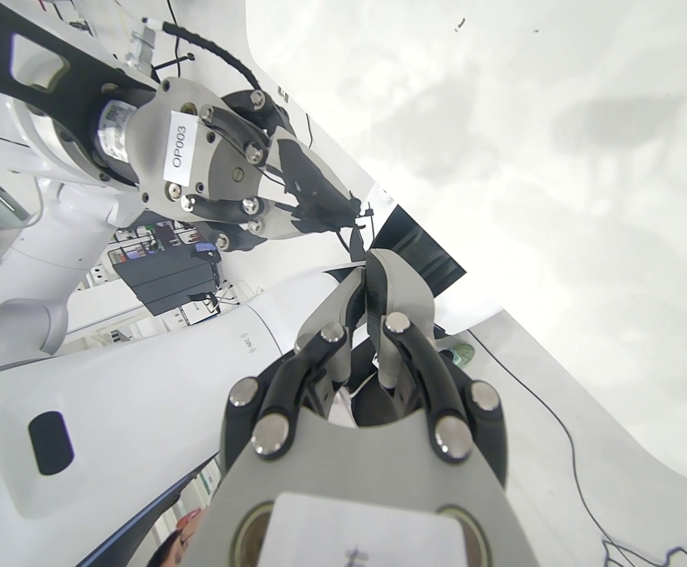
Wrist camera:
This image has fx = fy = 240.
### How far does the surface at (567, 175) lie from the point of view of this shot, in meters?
About 0.236 meters.

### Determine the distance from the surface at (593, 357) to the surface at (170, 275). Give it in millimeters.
The distance is about 5264 millimeters.

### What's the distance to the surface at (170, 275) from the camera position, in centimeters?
That's 411.9 centimeters.

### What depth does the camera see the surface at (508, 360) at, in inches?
Close to 43.7 inches.

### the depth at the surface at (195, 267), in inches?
Roughly 167.7 inches.

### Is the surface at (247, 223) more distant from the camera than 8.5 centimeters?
Yes.

